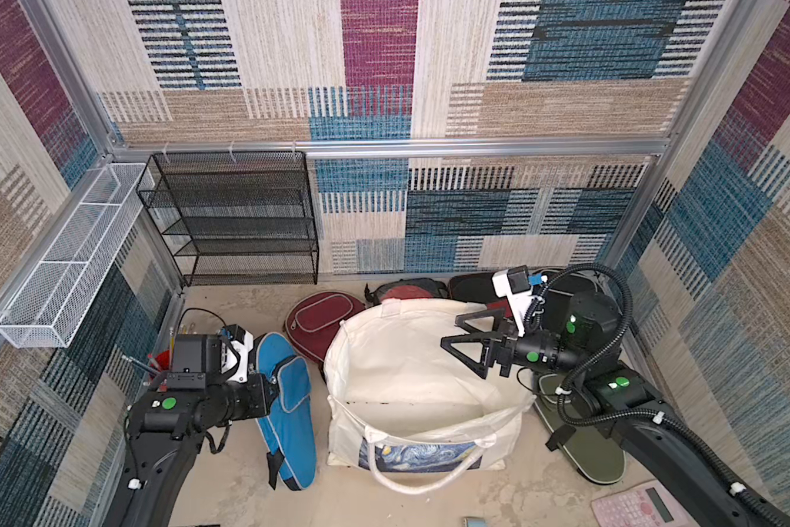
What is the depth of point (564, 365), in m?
0.607
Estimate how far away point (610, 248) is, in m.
1.196
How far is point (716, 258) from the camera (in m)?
0.863
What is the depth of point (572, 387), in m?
0.572
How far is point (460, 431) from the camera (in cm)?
73.0
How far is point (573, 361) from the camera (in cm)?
60.1
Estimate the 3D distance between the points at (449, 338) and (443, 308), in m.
0.196
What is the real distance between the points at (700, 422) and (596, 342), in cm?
58.3
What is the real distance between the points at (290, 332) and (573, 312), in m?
0.683
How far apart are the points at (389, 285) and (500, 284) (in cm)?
57.7
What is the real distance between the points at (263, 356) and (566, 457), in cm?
63.1
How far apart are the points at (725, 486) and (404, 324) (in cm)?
52.8
